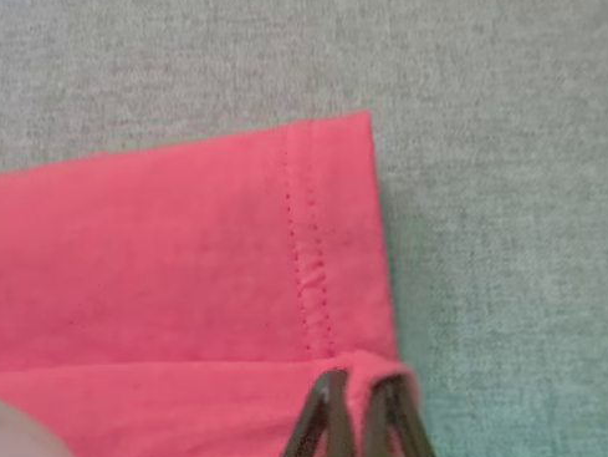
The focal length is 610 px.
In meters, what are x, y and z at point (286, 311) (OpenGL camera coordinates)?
(-0.004, -0.017, -0.127)

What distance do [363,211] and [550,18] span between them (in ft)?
0.283

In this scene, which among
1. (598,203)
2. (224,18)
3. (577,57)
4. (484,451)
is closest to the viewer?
(484,451)

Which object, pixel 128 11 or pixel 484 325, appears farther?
pixel 128 11

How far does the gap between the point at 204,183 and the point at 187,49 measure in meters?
0.065

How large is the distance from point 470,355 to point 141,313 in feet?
0.237

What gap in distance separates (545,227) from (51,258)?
0.363ft

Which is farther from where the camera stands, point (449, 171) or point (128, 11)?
point (128, 11)

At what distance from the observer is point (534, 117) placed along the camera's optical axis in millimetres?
156

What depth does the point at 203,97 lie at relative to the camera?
0.583 ft

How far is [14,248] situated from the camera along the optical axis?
0.462ft

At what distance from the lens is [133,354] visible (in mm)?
135

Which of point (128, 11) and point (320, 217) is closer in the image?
point (320, 217)

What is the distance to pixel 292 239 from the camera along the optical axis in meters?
0.133

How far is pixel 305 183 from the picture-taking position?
13.6 cm

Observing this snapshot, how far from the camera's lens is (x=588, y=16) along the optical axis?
170mm

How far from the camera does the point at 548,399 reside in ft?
0.399

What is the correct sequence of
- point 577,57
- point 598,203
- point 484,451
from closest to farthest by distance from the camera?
point 484,451 < point 598,203 < point 577,57

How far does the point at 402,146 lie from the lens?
0.516ft

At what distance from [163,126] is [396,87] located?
6.3 centimetres

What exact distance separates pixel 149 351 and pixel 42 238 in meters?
0.034

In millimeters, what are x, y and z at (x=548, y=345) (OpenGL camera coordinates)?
(53, -25, -127)

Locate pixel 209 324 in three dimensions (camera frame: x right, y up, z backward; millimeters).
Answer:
(-20, -21, -132)
